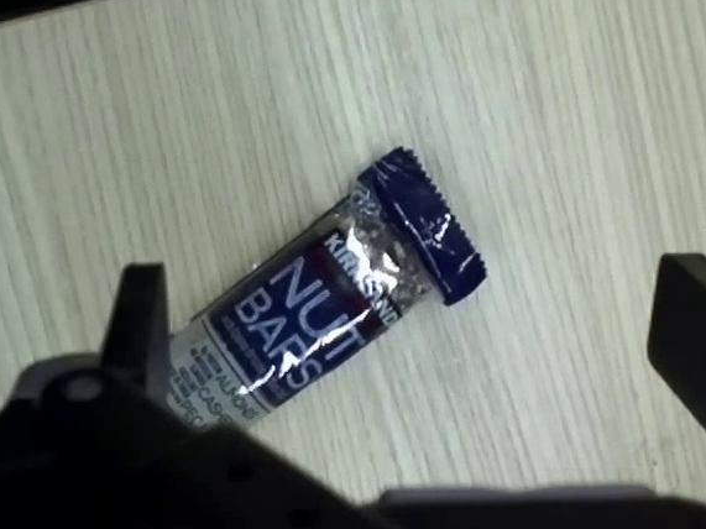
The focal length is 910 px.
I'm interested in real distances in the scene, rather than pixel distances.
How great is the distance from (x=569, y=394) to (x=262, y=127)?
0.13 metres

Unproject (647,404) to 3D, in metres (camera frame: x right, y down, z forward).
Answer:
(0.091, 0.043, 0.302)

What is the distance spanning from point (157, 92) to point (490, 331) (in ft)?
0.42

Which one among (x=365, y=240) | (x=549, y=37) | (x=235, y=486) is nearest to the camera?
(x=235, y=486)

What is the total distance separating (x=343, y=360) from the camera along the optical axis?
26.5 cm

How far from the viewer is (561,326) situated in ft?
0.97

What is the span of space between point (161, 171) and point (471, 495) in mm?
191

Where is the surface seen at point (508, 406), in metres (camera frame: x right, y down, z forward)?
(0.047, 0.044, 0.294)

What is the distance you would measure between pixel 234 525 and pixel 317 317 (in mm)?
173

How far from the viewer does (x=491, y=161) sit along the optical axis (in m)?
0.29

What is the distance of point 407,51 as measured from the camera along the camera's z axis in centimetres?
28.2

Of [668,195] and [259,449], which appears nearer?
[259,449]

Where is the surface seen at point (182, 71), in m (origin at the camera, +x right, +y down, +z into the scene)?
(-0.052, -0.059, 0.271)

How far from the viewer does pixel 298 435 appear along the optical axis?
0.28 m

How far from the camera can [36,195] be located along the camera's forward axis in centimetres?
26.5

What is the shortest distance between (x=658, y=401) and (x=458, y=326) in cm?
6.7

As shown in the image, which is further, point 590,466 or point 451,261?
point 590,466

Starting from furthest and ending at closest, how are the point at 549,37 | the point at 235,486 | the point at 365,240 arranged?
1. the point at 549,37
2. the point at 365,240
3. the point at 235,486

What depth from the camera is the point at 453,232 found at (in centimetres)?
26.9

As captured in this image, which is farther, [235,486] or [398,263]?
[398,263]

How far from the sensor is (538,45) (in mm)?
288

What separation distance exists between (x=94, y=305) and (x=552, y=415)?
0.15m

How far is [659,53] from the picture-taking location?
0.966 ft
